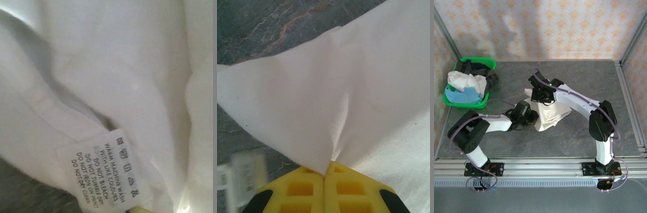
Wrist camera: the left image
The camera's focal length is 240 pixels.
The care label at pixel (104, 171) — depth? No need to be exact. 9 centimetres
